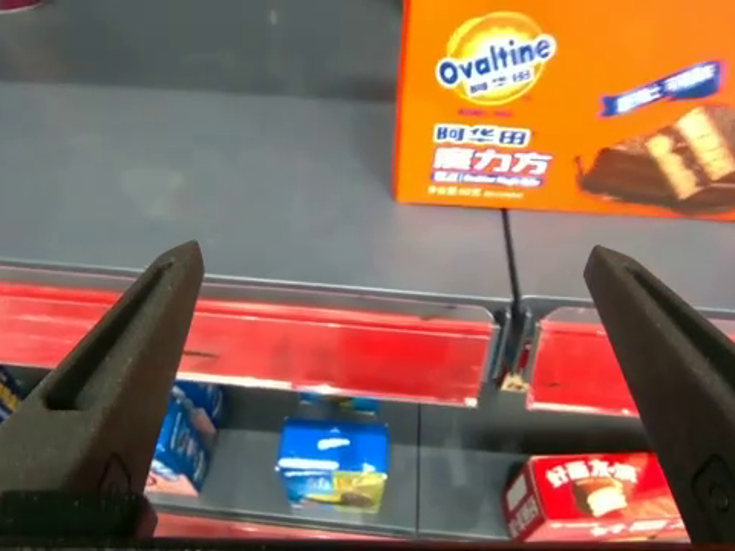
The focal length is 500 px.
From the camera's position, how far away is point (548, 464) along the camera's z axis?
47.9 centimetres

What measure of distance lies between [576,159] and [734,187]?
0.072 metres

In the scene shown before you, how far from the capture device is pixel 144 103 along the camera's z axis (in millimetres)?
292

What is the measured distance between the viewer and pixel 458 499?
0.563 metres

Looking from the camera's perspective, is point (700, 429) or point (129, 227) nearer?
point (700, 429)

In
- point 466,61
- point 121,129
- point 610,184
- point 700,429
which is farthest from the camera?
point 121,129

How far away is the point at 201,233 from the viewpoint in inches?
9.01

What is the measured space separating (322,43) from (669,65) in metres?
0.224

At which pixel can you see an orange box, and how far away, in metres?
(610, 107), 0.197 metres

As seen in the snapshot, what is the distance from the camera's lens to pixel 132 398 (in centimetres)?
8.3

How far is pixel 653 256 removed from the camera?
0.223 metres

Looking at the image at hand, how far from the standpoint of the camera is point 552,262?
22.1 centimetres

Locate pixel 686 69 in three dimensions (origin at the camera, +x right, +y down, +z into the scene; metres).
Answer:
(0.116, -0.075, 0.183)

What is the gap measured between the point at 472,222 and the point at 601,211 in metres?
0.062

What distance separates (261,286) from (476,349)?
0.309 ft

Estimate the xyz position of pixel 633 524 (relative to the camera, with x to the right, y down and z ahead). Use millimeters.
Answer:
(242, 227, 458)

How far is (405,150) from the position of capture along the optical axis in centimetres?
22.1

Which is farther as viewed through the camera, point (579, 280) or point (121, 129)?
point (121, 129)
